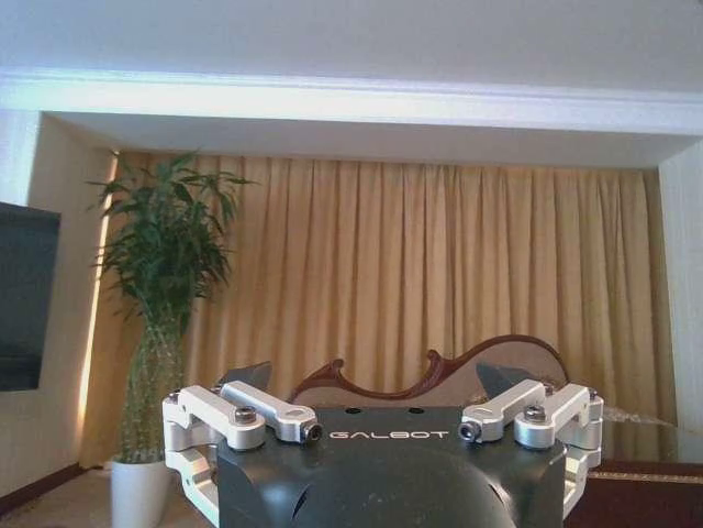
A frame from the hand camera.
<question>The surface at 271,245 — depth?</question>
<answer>3191 mm.</answer>
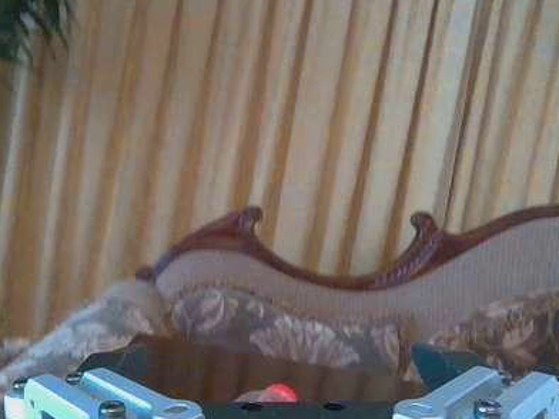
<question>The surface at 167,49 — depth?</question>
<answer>2301 mm.</answer>
